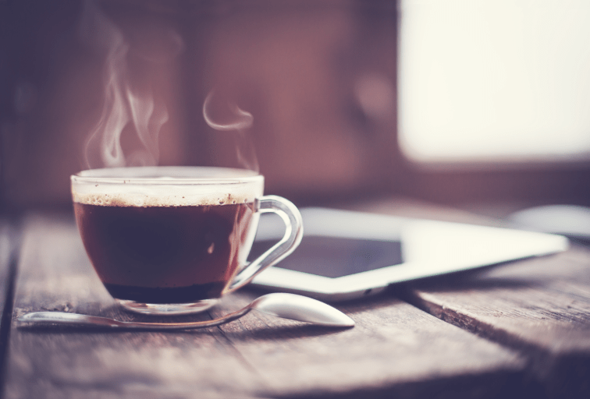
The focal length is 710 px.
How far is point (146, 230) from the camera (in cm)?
29.1
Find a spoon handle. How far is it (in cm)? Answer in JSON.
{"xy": [122, 325], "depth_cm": 27.6}
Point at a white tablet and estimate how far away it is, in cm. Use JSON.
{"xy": [386, 252], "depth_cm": 39.2}
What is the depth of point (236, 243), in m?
0.31
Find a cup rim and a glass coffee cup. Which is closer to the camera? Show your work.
Cup rim: at (167, 175), depth ~ 35.1 cm
Glass coffee cup: at (175, 232), depth ~ 29.2 cm
Compare the depths: 29.2 < 35.1
Closer to the camera: glass coffee cup
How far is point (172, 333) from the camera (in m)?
0.27
